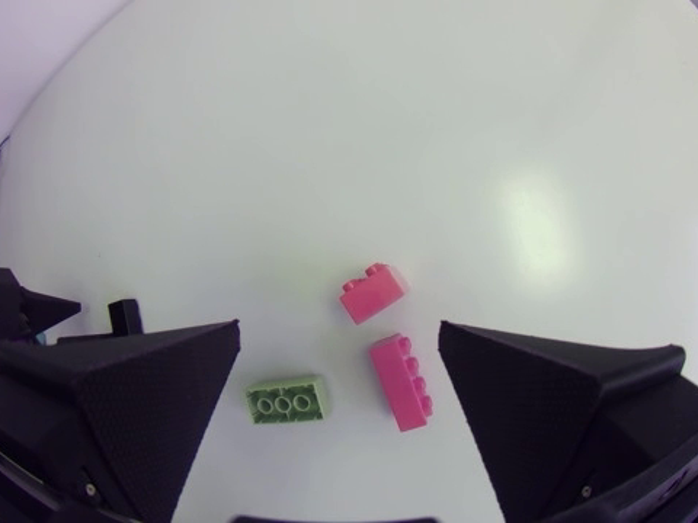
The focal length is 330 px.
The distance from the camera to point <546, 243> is 0.21m.
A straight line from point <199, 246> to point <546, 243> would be 0.29m long.
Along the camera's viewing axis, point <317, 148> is 0.25m out.
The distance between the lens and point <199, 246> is 0.28m.
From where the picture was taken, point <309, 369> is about 0.25m away.
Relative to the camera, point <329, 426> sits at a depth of 0.24m.
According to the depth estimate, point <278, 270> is 0.26m from the camera.
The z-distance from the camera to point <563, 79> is 0.20m.
